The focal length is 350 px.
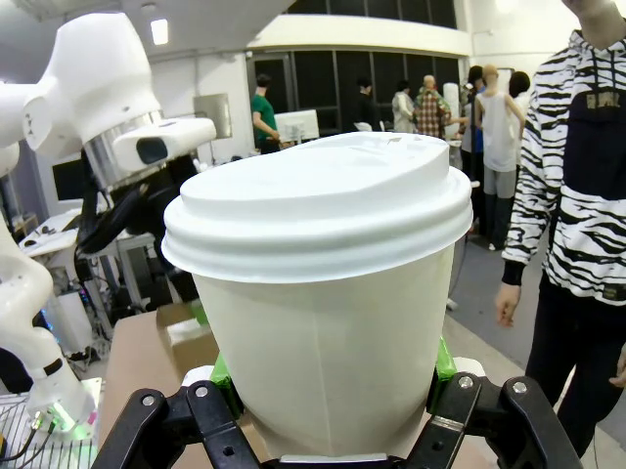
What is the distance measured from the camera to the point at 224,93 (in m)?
5.606

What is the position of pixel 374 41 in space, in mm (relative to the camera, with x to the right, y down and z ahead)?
(1151, -3828, 5954)

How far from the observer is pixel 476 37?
5.811 meters

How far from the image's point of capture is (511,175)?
275.7 cm

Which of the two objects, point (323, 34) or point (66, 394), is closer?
point (66, 394)

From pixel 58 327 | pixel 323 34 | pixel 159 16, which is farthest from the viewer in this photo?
pixel 323 34

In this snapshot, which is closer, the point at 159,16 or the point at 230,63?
the point at 159,16

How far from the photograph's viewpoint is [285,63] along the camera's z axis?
5767 mm

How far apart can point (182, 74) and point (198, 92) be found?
42.5 centimetres

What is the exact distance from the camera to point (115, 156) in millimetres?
276

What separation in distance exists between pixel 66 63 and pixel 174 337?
703 mm

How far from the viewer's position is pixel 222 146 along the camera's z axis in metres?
5.851

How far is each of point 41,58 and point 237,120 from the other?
3486mm

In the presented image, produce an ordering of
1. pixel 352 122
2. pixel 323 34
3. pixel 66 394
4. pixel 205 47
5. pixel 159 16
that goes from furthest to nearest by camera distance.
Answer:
pixel 352 122, pixel 323 34, pixel 205 47, pixel 159 16, pixel 66 394

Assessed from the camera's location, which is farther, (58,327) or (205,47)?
(205,47)

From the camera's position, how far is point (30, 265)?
0.620 meters

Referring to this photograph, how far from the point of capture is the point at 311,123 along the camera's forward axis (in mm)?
4875

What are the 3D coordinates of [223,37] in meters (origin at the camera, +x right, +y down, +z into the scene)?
(-1.321, -3.019, 4.518)

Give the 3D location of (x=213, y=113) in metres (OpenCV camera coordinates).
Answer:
(-1.682, -2.181, 5.587)

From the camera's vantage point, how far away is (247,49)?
5.500 meters

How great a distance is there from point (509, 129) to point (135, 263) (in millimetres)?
3035

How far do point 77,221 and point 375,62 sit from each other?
5.854 m

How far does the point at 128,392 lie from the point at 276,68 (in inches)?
242.99
